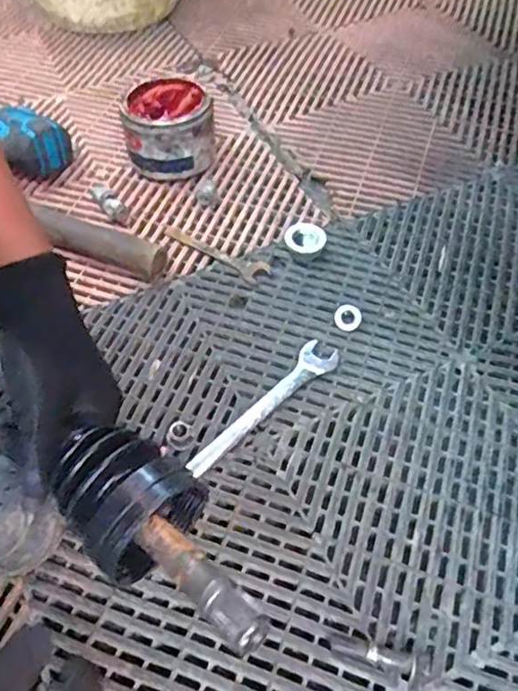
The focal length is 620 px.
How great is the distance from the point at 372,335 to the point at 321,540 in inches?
7.86

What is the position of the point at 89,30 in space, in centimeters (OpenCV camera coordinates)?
(-25.9, -48.2, 91.1)

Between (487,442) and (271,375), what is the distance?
0.609 ft

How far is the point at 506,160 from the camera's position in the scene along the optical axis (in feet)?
2.394

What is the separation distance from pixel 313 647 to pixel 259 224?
0.414 meters

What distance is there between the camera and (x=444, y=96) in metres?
0.821

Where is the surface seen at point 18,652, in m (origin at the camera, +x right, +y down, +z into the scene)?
(-0.121, 0.154, 0.313)

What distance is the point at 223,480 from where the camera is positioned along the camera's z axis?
0.482m

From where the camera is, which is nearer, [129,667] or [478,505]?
[129,667]

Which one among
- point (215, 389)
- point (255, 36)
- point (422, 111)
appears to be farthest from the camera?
point (255, 36)

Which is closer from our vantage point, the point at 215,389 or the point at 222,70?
the point at 215,389

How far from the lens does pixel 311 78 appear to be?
2.778ft

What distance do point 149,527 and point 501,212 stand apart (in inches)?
21.08

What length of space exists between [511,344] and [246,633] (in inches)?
15.43

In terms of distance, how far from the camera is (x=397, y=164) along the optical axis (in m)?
0.719

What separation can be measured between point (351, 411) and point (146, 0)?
71.4cm

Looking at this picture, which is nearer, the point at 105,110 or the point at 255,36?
the point at 105,110

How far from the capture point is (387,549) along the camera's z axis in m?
0.459

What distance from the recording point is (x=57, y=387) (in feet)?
1.267

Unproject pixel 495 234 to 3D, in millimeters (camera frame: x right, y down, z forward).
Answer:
(250, -119, 656)

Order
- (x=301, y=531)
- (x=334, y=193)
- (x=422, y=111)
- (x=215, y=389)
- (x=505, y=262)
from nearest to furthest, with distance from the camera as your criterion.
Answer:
(x=301, y=531), (x=215, y=389), (x=505, y=262), (x=334, y=193), (x=422, y=111)

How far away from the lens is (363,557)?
0.454m

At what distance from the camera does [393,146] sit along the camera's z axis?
73.3cm
